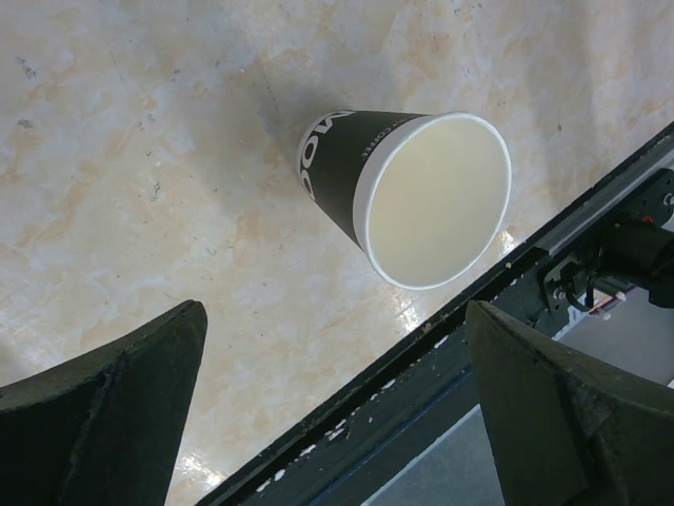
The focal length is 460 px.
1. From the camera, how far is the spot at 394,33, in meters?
Depth: 0.292 m.
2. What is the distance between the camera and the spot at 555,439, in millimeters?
It's 89 mm away.
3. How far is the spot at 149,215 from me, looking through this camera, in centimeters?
The camera is 26.3 cm from the spot at 149,215.
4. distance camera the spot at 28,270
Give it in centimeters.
The camera is 24.5 cm from the spot at 28,270.
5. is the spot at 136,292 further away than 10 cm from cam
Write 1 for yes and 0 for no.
1
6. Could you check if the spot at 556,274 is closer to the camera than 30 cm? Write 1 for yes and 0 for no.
0
